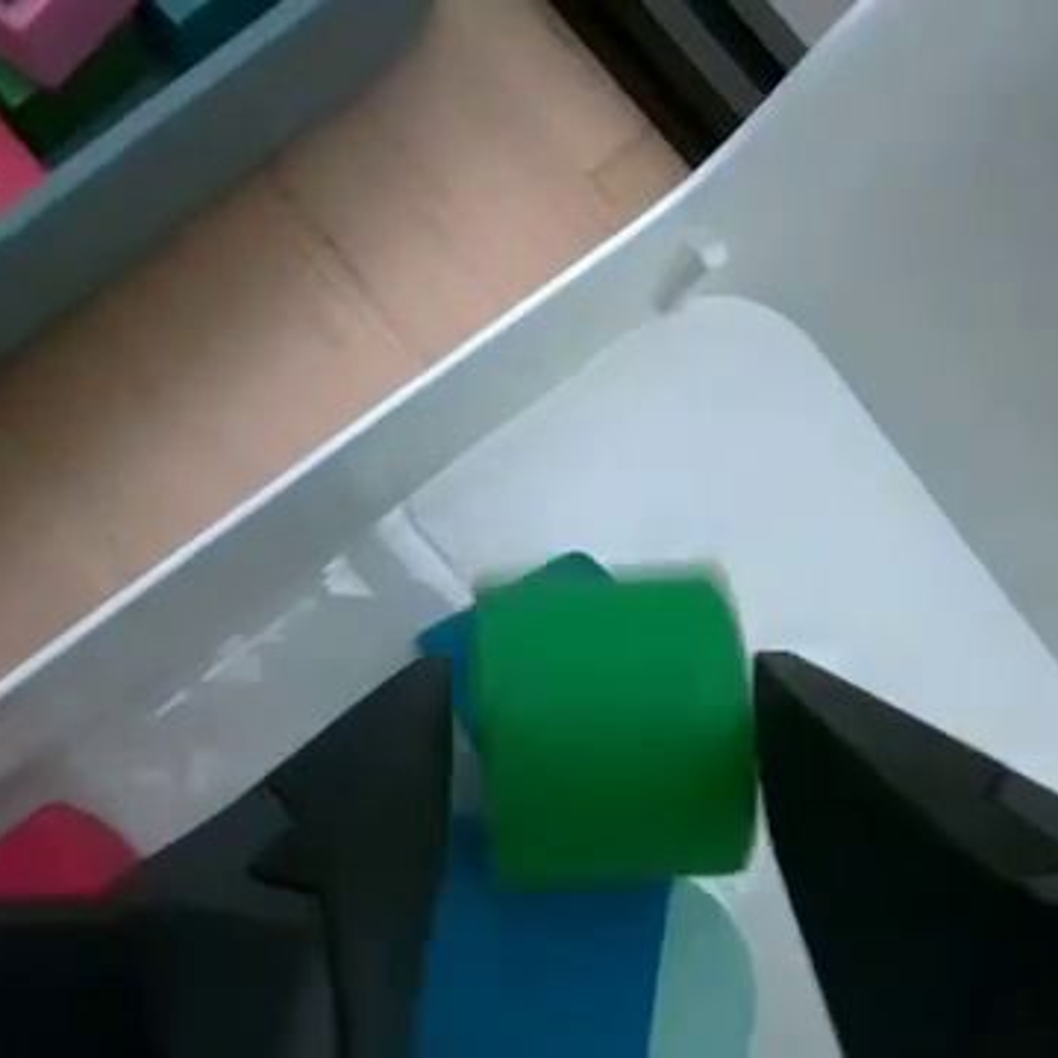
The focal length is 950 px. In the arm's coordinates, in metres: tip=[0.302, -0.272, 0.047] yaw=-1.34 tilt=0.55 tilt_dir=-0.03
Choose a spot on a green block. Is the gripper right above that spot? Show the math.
Green block: at (612, 706)
Going straight down, the gripper lands at: (595, 695)
Error right in the picture ≈ -0.002 m
Error up in the picture ≈ -0.001 m
Picture right, in the arm's axes = (cos(yaw), sin(yaw)) = (cos(-1.34), sin(-1.34)) = (0.229, -0.973)
Picture up, in the arm's axes = (-sin(yaw), cos(yaw)) = (0.973, 0.229)
Move = error right × picture right + error up × picture up = -0.002 × (0.229, -0.973) + (-0.001) × (0.973, 0.229) = (-0.001, 0.002) m
New position = tip + move = (0.302, -0.272) + (-0.001, 0.002) = (0.301, -0.270) m
Distance to move = √((-0.001)² + 0.002²) = 0.002 m
Lined up (within 0.02 m)? 0.002 < 0.02, so yes
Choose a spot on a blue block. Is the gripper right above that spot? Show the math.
Blue block: at (542, 956)
Going straight down, the gripper lands at: (595, 695)
Error right in the picture ≈ -0.004 m
Error up in the picture ≈ -0.032 m
Picture right, in the arm's axes = (cos(yaw), sin(yaw)) = (cos(-1.34), sin(-1.34)) = (0.229, -0.973)
Picture up, in the arm's axes = (-sin(yaw), cos(yaw)) = (0.973, 0.229)
Move = error right × picture right + error up × picture up = -0.004 × (0.229, -0.973) + (-0.032) × (0.973, 0.229) = (-0.032, -0.003) m
New position = tip + move = (0.302, -0.272) + (-0.032, -0.003) = (0.270, -0.275) m
Distance to move = √((-0.032)² + (-0.003)²) = 0.032 m
Lined up (within 0.02 m)? 0.032 ≥ 0.02, so no
